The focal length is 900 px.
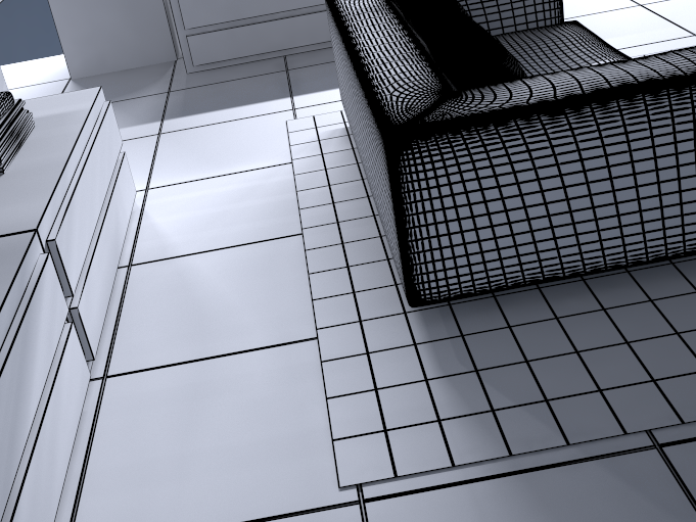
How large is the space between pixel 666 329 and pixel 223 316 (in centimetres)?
116

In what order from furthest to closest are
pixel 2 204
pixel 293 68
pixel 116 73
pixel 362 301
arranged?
pixel 116 73, pixel 293 68, pixel 362 301, pixel 2 204

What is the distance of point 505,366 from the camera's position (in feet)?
7.02

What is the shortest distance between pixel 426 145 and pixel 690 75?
2.06 feet

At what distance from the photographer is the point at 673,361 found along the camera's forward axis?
6.78 ft

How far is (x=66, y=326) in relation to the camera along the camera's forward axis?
2.20m

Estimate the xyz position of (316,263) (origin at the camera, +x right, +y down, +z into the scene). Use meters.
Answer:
(-0.10, 0.01, 2.70)

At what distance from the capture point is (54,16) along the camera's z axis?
4.76 metres

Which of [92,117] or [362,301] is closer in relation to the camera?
[362,301]

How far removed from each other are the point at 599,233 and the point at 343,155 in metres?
1.35

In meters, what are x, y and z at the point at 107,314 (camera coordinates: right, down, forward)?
(-0.70, 0.15, 2.63)

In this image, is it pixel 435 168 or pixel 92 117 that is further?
pixel 92 117

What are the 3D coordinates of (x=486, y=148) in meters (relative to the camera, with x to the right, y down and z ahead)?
(0.32, -0.26, 2.10)

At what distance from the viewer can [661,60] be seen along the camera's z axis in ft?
7.18

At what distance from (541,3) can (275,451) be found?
2146 millimetres

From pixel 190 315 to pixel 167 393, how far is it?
1.17 feet

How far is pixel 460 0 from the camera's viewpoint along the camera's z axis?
10.9ft

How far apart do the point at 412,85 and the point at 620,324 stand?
785mm

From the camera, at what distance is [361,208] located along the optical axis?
297cm

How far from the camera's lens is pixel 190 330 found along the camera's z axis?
2.48 m

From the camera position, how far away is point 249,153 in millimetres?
3558

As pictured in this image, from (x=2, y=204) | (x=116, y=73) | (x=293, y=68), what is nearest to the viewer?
(x=2, y=204)

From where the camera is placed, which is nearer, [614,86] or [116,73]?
[614,86]
